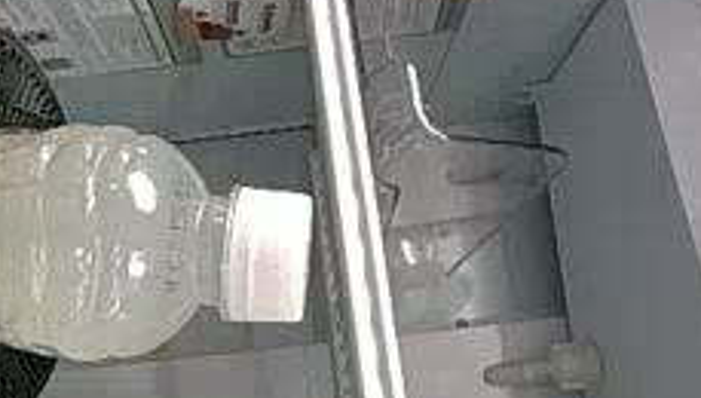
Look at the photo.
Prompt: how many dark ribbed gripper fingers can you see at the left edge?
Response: there are two of them.

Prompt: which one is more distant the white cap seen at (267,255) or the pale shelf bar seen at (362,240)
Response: pale shelf bar

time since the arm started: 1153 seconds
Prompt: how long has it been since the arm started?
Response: it's been 1153 seconds.

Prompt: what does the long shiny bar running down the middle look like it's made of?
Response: shiny metal

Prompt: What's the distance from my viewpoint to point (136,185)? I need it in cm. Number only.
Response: 13.3

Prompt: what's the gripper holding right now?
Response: it's holding a bottle with a white cap.

